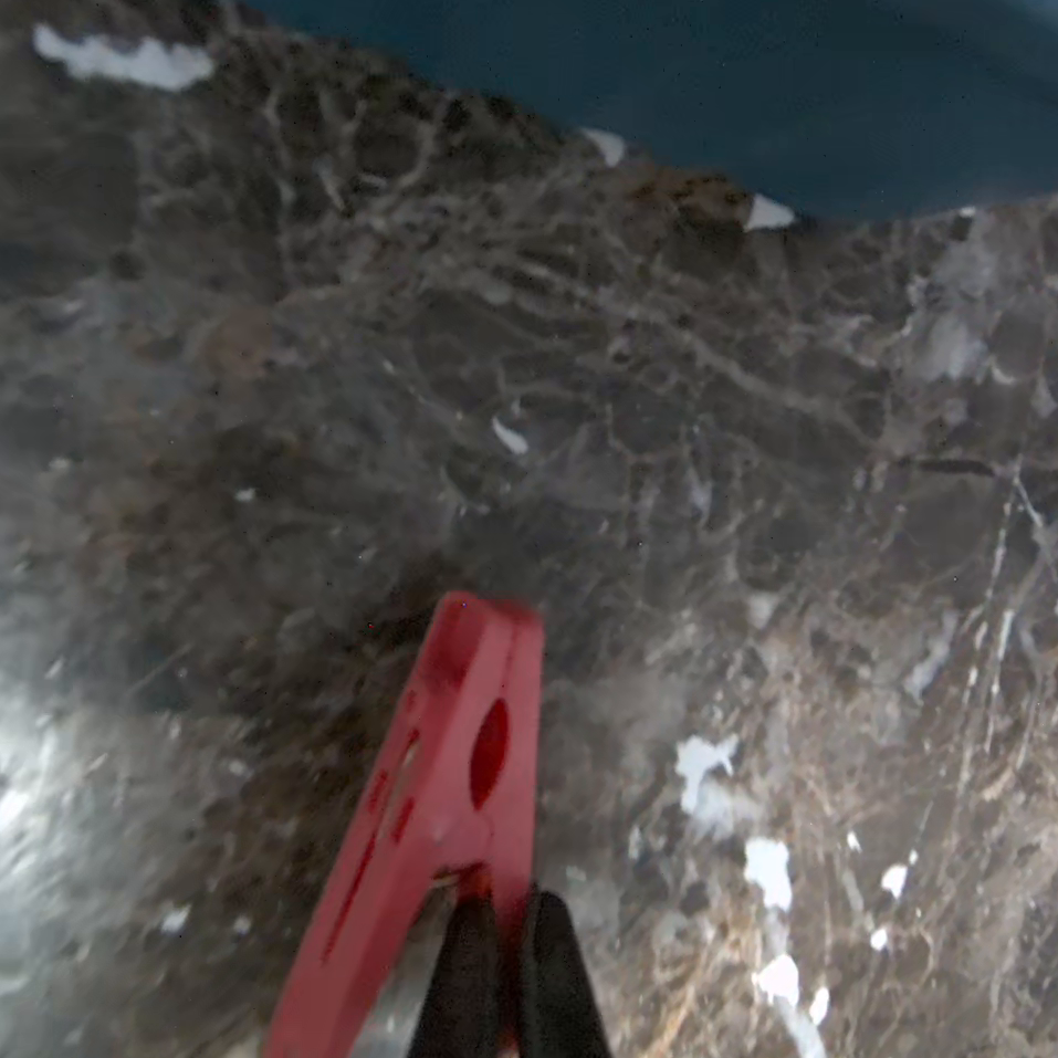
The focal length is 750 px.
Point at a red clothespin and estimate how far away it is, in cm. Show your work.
Pixel: (442, 818)
Endpoints: (344, 839), (523, 911)
Apparent size = sqrt((523 - 344)^2 + (911 - 839)^2) = 193 px
True size ≈ 2.2 cm
Depth = focal length * true size / apparent size = 750 * 2.2 / 193 = 8.5 cm
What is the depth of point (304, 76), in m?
0.089
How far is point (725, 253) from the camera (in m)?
0.109
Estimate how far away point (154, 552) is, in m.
0.090
